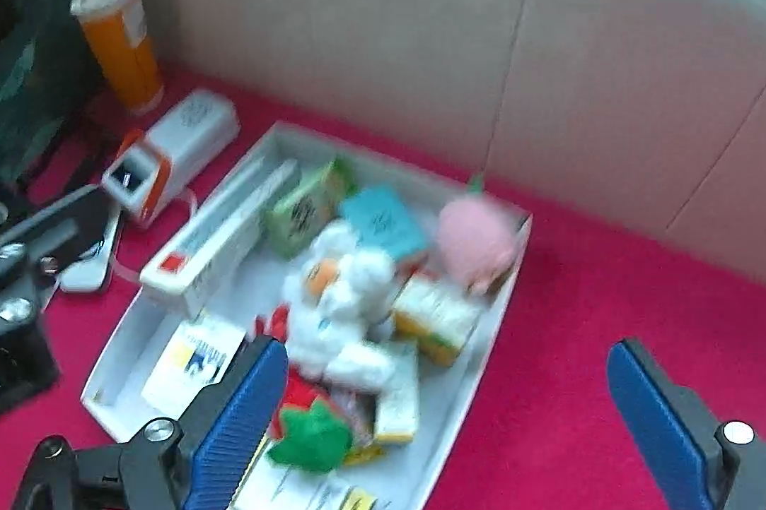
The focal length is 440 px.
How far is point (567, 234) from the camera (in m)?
0.404
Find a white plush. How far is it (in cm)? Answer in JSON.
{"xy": [347, 297], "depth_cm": 26.1}
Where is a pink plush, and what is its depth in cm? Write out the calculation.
Pixel: (478, 241)
Opposite edges: (444, 271), (504, 209)
Apparent span = √((504 - 444)² + (271 - 209)²) = 86 px
True span ≈ 6.8 cm
Distance from the camera = focal length · true span / apparent span = 440 · 6.8 / 86 = 34.8 cm
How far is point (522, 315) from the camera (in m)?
0.349
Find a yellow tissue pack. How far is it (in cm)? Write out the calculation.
Pixel: (436, 311)
Opposite edges: (398, 294), (468, 340)
Apparent span = √((468 - 398)² + (340 - 294)²) = 84 px
True span ≈ 5.1 cm
Distance from the camera = focal length · true span / apparent span = 440 · 5.1 / 84 = 26.7 cm
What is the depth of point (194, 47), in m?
0.456
